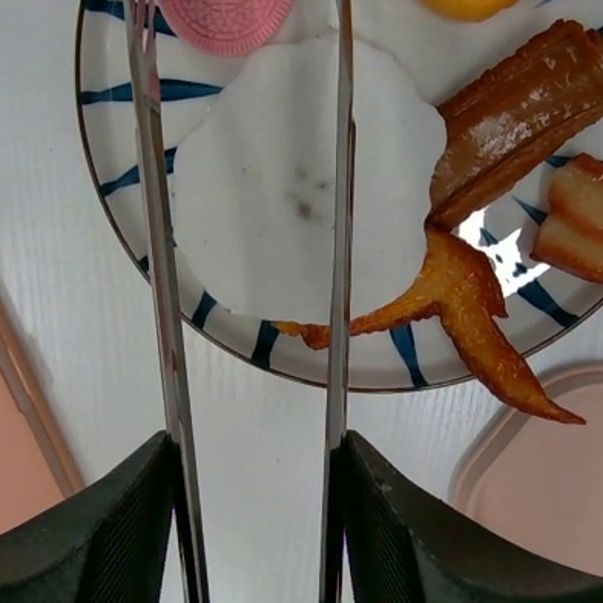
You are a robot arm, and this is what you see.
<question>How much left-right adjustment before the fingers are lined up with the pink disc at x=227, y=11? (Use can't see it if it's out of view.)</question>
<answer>0.9 centimetres to the left</answer>
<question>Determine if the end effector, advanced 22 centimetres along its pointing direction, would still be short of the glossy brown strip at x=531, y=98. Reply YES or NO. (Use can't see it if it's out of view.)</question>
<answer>NO</answer>
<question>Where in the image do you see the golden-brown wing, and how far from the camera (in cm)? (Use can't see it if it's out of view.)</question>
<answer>x=477, y=313, 19.6 centimetres</answer>
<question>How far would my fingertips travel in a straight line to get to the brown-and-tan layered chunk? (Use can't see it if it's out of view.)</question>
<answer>13.0 centimetres</answer>
